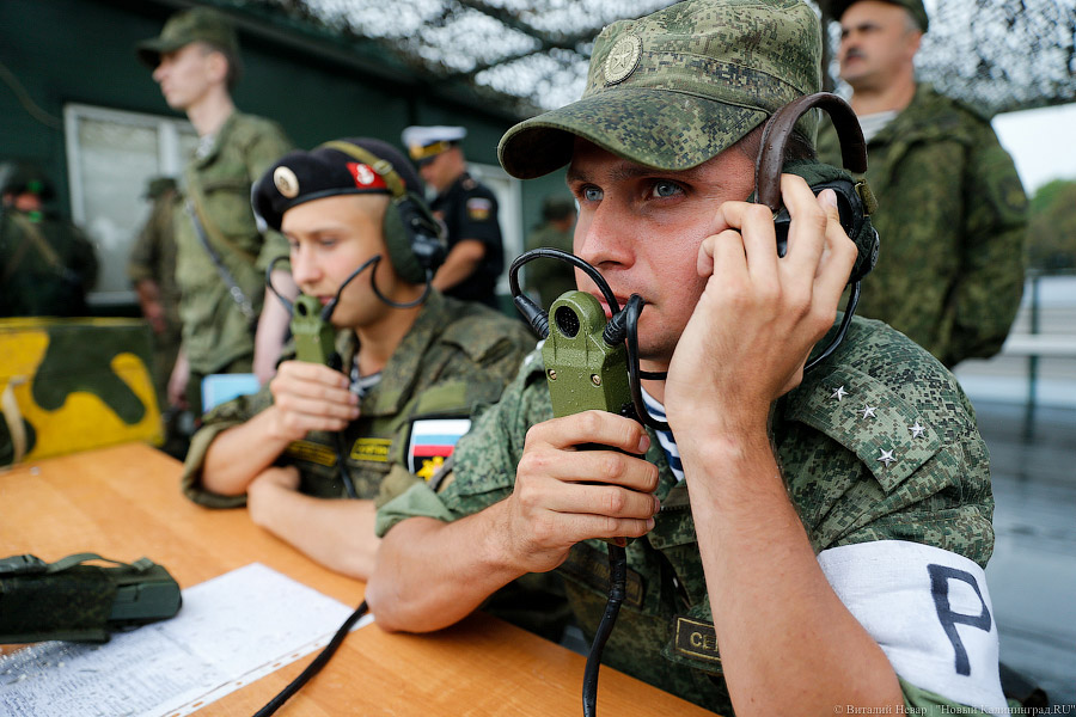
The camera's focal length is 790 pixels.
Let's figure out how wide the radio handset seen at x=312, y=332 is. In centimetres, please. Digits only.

5

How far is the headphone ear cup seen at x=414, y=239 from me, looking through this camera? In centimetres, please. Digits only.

97

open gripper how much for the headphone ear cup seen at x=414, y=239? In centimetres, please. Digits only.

7

